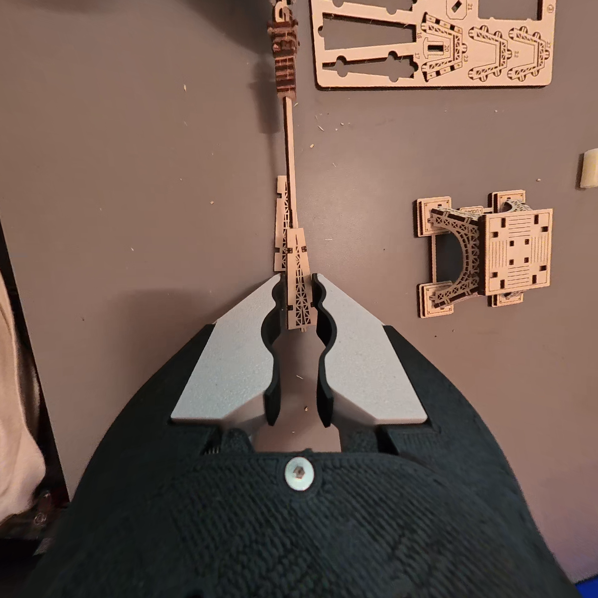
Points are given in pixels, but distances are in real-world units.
Pixel x=230, y=25 and pixel x=214, y=431 are 206 mm apart.
From pixel x=284, y=113 to pixel x=80, y=187 it is 123 mm.
The Euclidean distance from pixel x=545, y=46 to pixel x=411, y=138 measures 110 mm.
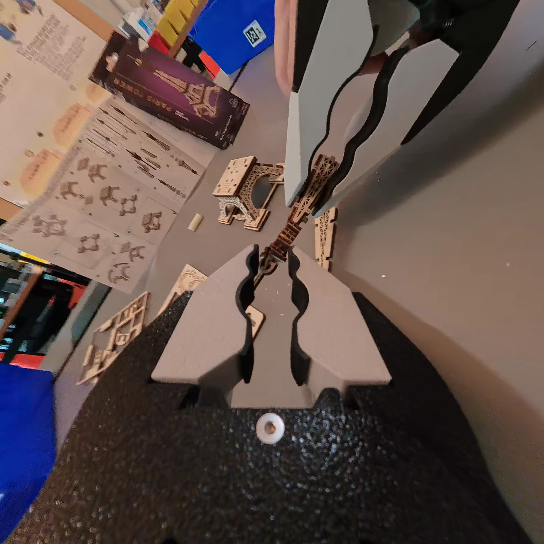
Pixel x=276, y=284 and pixel x=316, y=235 are 53 mm apart.
From pixel x=374, y=148 to pixel x=201, y=190 it is 315 mm.
The Euclidean distance from pixel x=152, y=184 to pixel x=65, y=265 measures 172 mm.
